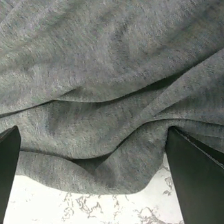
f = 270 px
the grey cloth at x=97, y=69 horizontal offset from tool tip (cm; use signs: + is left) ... -0.3
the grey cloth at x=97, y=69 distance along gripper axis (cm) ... 2.6
